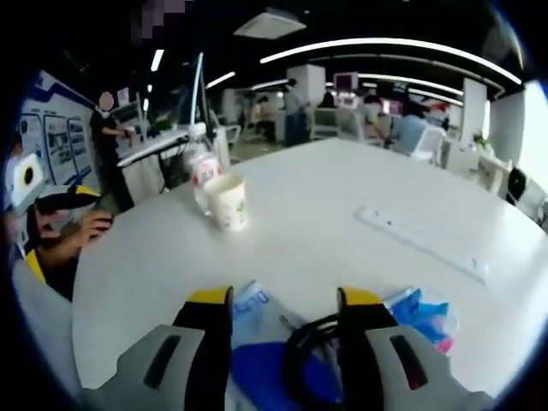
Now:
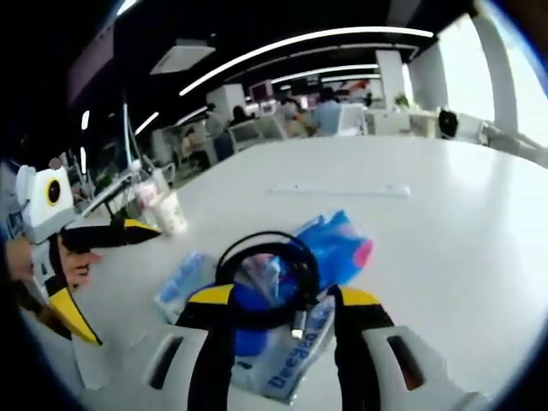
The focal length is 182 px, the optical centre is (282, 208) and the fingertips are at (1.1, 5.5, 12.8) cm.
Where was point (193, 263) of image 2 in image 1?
[253, 301]
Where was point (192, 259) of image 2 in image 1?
[252, 295]
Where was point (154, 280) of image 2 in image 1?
[191, 285]
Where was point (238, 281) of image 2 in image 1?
[314, 354]
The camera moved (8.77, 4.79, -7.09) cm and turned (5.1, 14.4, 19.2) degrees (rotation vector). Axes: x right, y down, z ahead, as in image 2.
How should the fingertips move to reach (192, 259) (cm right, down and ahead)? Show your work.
Match in image 1: (252, 295)
Lens distortion: large, but it has little effect on this depth
Without the rotation = (252, 295) rotated by (-5.1, -14.4, -19.2) degrees = (238, 335)
Disparity in y = 335 - 259 = 76 px
Pixels from centre = 335 - 208 = 127 px
Depth = (focal length * move down - pixels from centre * move ahead) / disparity = (182 * 4.79 - 127 * (-7.09)) / 76 = (871.78 - (-900.43)) / 76 = 1772.21 / 76 = 23.3 cm
Right of the camera: about -13.0 cm
Down from the camera: about 7.3 cm
Offset = (right, down, depth) - fingertips = (-13.0, 7.3, 23.3) - (1.1, 5.5, 12.8) = (-14.1, 1.8, 10.5) cm
Between the fingers? no
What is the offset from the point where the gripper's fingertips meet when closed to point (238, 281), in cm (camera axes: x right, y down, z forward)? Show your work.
Match in image 1: (314, 354)
Lens distortion: too large to triangulate
Depth: about 19.4 cm
Right of the camera: about -5.1 cm
Down from the camera: about 8.4 cm
Offset = (right, down, depth) - fingertips = (-5.1, 8.4, 19.4) - (1.1, 5.5, 12.8) = (-6.2, 2.9, 6.6) cm
Between the fingers? no
